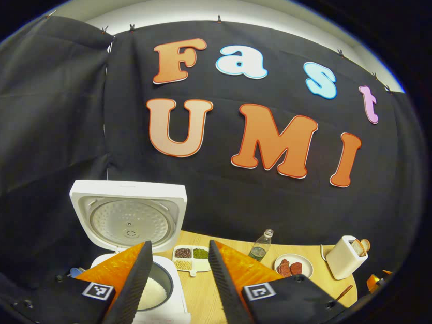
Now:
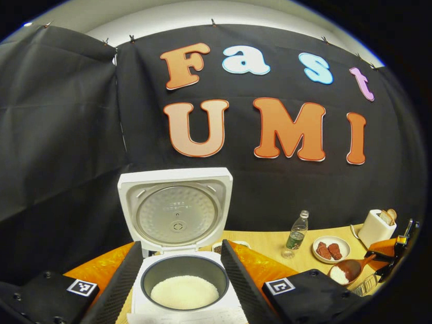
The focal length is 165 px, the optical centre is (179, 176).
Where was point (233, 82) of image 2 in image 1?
[223, 83]
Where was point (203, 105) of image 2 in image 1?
[186, 104]
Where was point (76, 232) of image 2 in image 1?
[47, 220]
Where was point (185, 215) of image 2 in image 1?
[136, 222]
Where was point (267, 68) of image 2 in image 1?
[264, 72]
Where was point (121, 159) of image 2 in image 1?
[99, 148]
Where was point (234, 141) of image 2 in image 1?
[212, 145]
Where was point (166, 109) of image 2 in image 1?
[149, 103]
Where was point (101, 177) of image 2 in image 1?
[75, 165]
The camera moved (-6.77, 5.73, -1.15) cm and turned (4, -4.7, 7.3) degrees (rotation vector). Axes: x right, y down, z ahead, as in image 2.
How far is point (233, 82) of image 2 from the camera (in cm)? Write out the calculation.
Same point in image 1: (223, 83)
Lens distortion: too large to triangulate
Depth by eye ≈ 63.8 cm
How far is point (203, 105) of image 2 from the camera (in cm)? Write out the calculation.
Same point in image 1: (186, 104)
Lens distortion: too large to triangulate
Depth by eye ≈ 72.8 cm
